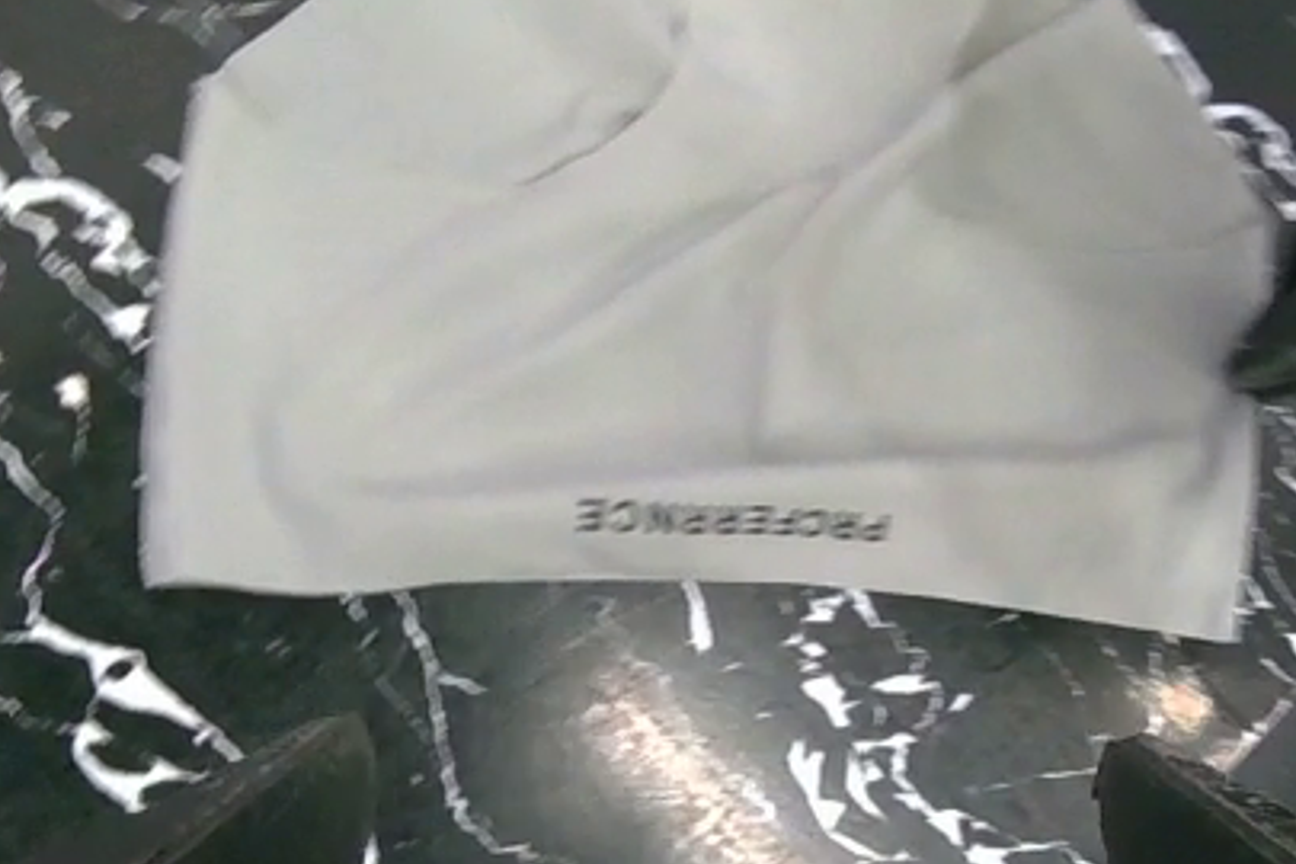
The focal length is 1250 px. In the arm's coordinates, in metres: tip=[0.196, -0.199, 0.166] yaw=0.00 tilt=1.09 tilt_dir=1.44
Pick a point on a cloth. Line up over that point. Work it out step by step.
Cloth: at (676, 222)
Going straight down, the gripper lands at: (591, 809)
Error right in the picture ≈ 0.016 m
Error up in the picture ≈ 0.152 m
Picture right, in the arm's axes = (cos(yaw), sin(yaw)) = (cos(0.00), sin(0.00)) = (1.000, 0.000)
Picture up, in the arm's axes = (-sin(yaw), cos(yaw)) = (0.000, 1.000)
Move = error right * picture right + error up * picture up = 0.016 * (1.000, 0.000) + 0.152 * (0.000, 1.000) = (0.016, 0.152) m
Target = tip + move = (0.196, -0.199) + (0.016, 0.152) = (0.212, -0.047) m
Length of the move = sqrt(0.016^2 + 0.152^2) = 0.153 m
Lined up already (within 0.02 m)? 0.153 >= 0.02, so no
